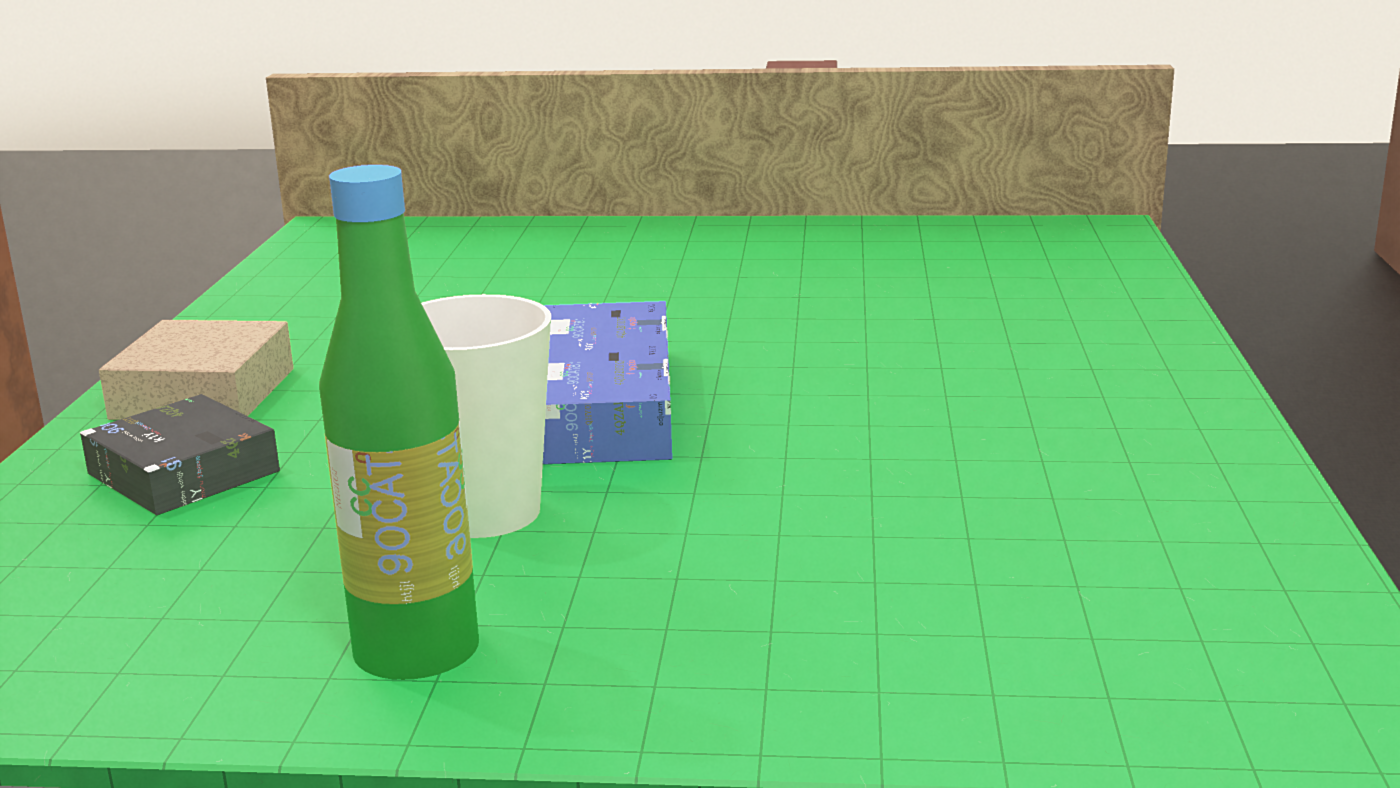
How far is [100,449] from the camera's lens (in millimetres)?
919

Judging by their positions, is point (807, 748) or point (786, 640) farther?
point (786, 640)

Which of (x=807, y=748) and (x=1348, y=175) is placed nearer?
(x=807, y=748)

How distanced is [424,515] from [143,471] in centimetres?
26.8

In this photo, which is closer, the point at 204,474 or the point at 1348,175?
the point at 204,474

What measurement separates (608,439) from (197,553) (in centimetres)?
24.2

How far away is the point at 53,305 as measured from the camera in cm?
398.1

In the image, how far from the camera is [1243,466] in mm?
914

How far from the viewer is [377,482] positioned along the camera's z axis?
26.98 inches

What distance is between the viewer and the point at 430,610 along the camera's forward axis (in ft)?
2.340

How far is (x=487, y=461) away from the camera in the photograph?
32.77 inches

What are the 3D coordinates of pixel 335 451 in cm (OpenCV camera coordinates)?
(-16.1, 2.5, 69.0)

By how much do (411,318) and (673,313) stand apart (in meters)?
0.527

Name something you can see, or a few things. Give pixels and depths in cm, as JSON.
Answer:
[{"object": "cup", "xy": [498, 403], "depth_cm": 81.9}, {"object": "bottle", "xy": [394, 447], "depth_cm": 68.0}]

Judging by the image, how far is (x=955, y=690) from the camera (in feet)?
2.306

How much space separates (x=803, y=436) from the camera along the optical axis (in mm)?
971

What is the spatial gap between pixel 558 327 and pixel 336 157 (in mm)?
504

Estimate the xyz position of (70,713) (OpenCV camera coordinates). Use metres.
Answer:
(-0.283, 0.144, 0.704)
